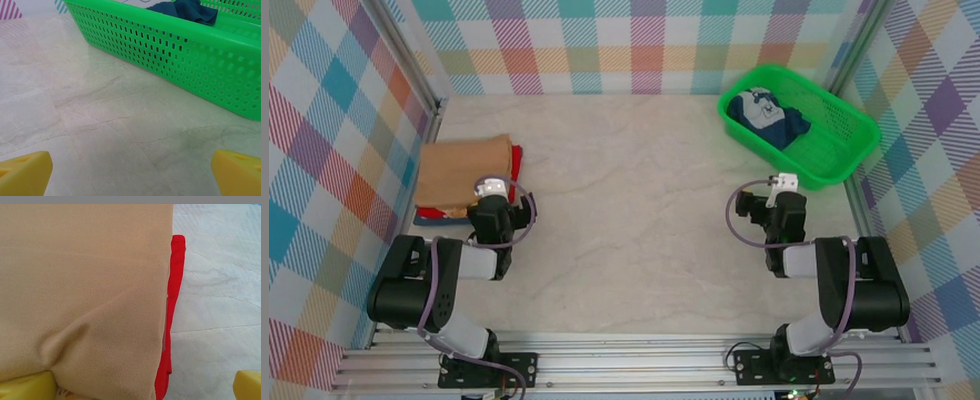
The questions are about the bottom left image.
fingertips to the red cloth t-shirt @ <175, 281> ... 3 centimetres right; 2 centimetres up; 11 centimetres forward
